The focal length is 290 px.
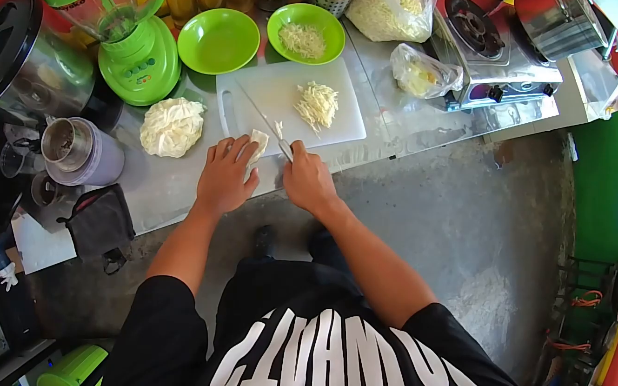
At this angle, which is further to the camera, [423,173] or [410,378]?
[423,173]

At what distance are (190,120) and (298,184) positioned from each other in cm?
24.6

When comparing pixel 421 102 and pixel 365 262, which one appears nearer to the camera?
pixel 365 262

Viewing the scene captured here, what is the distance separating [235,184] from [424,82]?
490mm

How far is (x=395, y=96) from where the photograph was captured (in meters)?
0.680

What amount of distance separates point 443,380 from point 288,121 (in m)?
0.535

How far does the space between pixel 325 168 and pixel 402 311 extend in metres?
0.268

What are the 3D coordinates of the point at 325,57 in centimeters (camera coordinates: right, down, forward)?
(4.4, -30.8, 59.7)

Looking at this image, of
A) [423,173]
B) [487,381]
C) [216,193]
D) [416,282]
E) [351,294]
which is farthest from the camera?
[423,173]

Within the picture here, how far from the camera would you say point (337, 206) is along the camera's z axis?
445 mm

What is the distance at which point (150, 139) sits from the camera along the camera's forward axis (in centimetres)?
48.6

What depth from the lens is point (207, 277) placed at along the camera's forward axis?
1.236 m

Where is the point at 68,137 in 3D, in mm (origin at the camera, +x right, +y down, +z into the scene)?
(-411, -108, 358)

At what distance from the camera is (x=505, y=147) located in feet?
5.325

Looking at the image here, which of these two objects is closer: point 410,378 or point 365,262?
point 410,378

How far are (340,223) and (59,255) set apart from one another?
62.3 cm

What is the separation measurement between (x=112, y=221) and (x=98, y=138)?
0.615 feet

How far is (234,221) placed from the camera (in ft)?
4.267

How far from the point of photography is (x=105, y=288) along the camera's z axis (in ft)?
3.884

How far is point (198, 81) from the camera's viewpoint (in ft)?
1.936

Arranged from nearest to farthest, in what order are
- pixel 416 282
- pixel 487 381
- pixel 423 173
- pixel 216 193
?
pixel 487 381 < pixel 416 282 < pixel 216 193 < pixel 423 173

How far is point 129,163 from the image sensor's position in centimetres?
54.8

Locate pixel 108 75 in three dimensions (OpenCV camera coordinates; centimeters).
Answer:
(-39.9, -25.2, 44.2)
